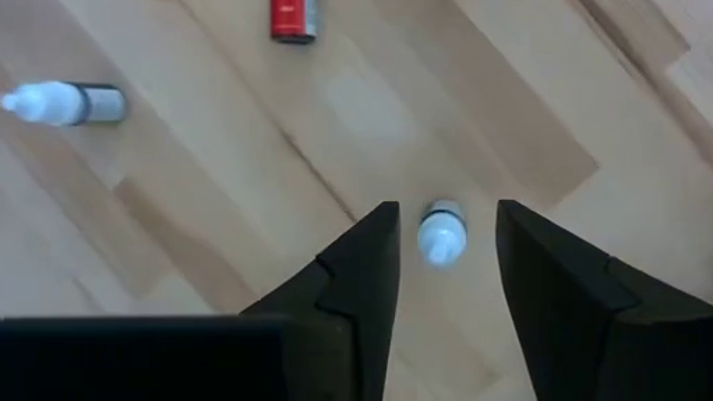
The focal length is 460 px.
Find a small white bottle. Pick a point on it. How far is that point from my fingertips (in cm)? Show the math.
Where the fingertips would meet: at (458, 224), depth ~ 10.9 cm
Small white bottle: at (49, 102), depth ~ 17.7 cm
Forward = object depth - fingertip depth = 17.7 - 10.9 = 6.8 cm
Right of the fingertips ~ -15.4 cm
Down from the fingertips ~ -3.6 cm
Straight-line distance = sqrt(forward**2 + right**2 + down**2) = sqrt(6.8**2 + (-15.4)**2 + (-3.6)**2) = 17.2 cm
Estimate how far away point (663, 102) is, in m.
0.185
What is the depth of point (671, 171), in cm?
18.6
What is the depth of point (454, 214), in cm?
17.5
